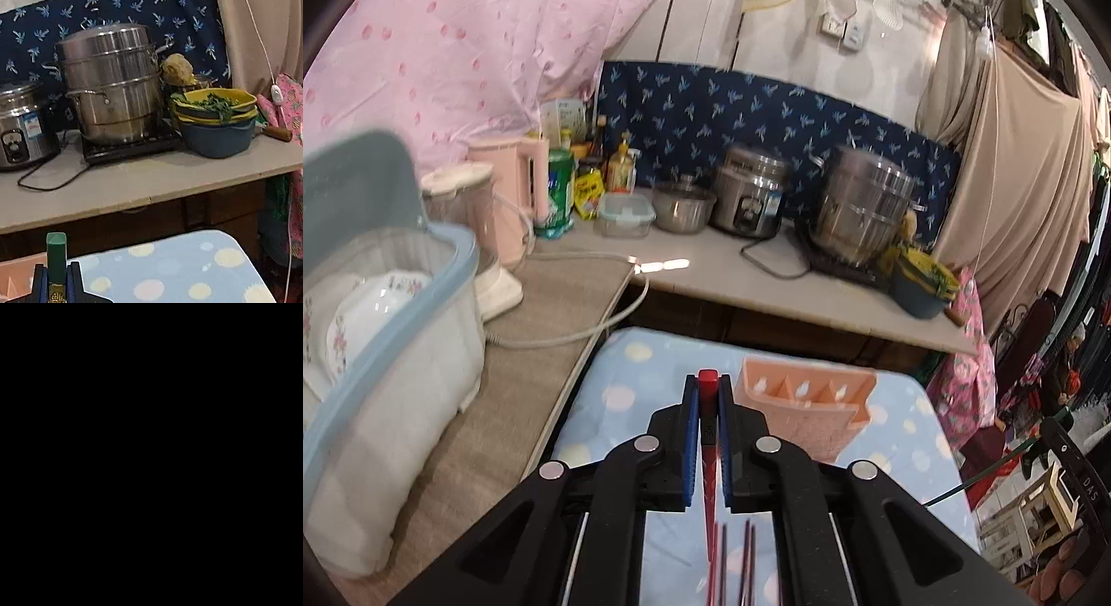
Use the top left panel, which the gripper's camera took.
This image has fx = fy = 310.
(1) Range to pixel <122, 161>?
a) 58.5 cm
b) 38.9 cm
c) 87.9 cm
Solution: c
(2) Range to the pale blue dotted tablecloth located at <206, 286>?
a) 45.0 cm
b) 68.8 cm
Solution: a
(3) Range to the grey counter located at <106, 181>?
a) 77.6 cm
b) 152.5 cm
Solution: a
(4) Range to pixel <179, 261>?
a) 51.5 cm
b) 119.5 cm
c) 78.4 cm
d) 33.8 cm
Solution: a
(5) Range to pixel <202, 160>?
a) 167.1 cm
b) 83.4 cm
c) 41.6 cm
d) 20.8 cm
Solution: b
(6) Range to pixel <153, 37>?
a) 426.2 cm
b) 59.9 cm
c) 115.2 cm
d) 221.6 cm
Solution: c
